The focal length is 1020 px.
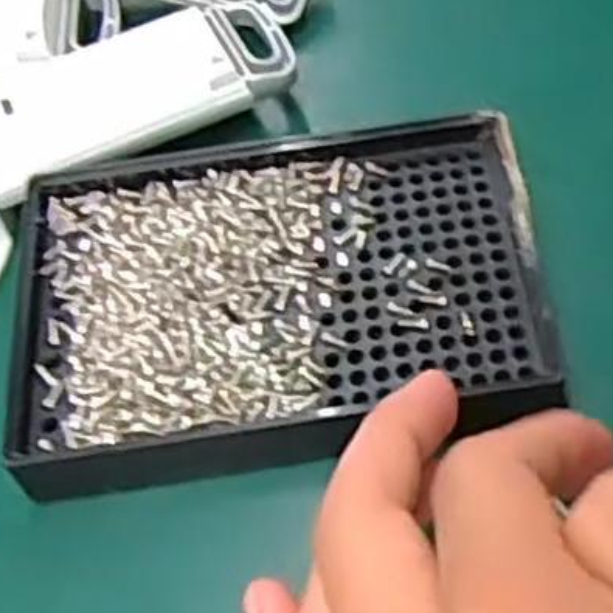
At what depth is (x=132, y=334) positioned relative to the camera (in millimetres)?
270

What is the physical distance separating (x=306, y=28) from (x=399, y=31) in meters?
0.033

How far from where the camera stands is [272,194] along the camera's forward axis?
296 millimetres

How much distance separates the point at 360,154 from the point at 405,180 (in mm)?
17

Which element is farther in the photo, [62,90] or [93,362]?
[62,90]

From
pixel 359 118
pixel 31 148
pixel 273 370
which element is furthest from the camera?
pixel 359 118

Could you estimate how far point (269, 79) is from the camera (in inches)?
12.28

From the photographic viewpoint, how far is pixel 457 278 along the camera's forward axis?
0.276 metres

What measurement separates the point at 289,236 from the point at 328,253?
12mm

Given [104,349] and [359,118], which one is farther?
[359,118]

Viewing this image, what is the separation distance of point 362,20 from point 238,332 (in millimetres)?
141

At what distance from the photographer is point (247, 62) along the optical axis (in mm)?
315

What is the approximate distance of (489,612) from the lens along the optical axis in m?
0.151

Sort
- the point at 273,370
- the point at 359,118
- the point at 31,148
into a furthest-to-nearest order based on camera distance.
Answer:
1. the point at 359,118
2. the point at 31,148
3. the point at 273,370

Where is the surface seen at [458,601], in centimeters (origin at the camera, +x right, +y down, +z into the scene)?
(2.3, 4.3, 15.6)

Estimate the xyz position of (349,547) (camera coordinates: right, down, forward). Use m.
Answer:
(0.008, 0.042, 0.188)

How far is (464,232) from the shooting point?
0.930ft

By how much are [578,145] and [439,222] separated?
62 mm

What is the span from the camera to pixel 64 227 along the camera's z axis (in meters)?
0.300

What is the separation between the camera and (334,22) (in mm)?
356

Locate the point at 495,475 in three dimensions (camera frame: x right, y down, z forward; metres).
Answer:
(0.032, 0.028, 0.175)

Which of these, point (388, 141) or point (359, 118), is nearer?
point (388, 141)

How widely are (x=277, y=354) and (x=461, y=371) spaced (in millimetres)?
48
